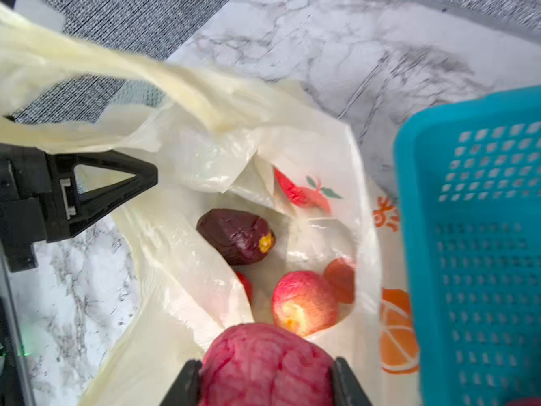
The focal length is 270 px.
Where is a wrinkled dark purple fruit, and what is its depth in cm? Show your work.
Location: (238, 234)
Edges: (215, 208), (262, 258)
Apparent size = √((262 − 215)² + (258 − 208)²) = 69 px
Actual size ≈ 6.9 cm
Depth = focal length × actual size / apparent size = 270 × 6.9 / 69 = 27.0 cm
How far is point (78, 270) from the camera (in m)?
0.400
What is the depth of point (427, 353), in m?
0.159
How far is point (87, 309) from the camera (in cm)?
36.9
